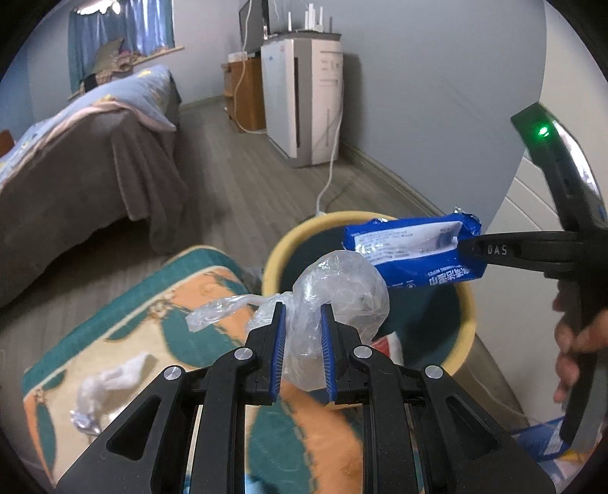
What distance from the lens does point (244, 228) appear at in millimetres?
714

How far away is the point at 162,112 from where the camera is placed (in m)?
0.665

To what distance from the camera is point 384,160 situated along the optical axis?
0.823 metres

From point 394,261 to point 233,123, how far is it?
5.779 feet

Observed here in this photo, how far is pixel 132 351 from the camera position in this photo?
0.709 feet

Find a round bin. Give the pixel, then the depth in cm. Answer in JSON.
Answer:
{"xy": [272, 258], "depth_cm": 26.6}

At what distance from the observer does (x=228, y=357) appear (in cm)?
7.1

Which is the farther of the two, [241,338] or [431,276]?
[241,338]

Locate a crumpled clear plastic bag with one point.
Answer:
(338, 293)

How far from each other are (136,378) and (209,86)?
3153 millimetres

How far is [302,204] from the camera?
2.605 feet

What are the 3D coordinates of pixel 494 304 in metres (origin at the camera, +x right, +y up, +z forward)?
(0.420, -0.118, 0.383)

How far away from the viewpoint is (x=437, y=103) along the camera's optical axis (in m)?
0.496

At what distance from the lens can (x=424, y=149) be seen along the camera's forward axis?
62.4 cm

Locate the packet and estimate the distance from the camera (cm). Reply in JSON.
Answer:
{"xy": [410, 247], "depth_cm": 20.2}

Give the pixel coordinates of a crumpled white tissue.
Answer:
(114, 376)

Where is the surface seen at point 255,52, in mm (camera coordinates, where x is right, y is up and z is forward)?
(-313, 1260, 1060)

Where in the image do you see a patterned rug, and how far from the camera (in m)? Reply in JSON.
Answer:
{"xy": [152, 296], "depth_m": 0.263}

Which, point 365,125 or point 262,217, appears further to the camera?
point 365,125

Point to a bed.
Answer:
(76, 160)

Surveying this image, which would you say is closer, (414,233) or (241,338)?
(414,233)

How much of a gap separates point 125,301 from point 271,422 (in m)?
0.249

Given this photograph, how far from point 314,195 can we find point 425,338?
0.638 meters
